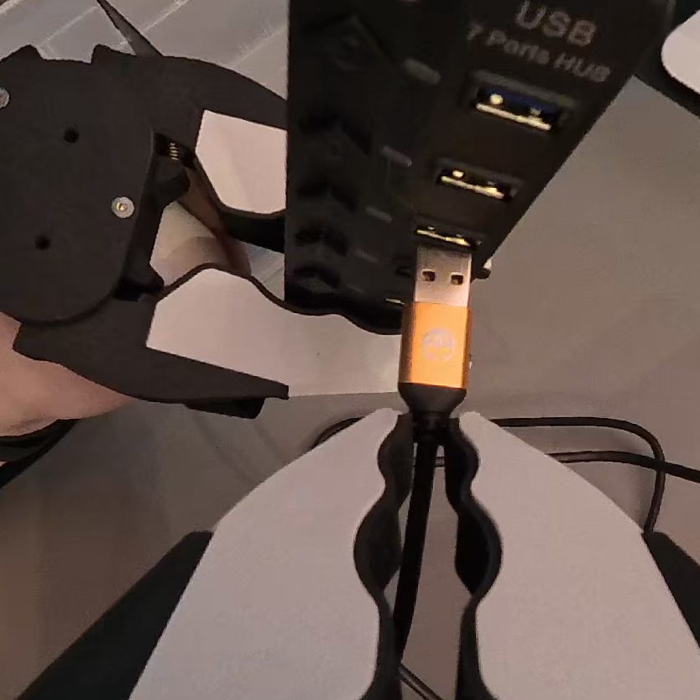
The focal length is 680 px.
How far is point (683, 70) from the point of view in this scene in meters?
0.430

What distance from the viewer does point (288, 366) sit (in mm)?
197

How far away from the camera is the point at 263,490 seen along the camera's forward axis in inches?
4.14

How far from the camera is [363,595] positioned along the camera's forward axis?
3.21 inches

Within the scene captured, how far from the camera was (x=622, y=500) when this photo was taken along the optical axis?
312 millimetres

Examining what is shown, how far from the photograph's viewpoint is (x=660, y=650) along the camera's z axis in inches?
2.71
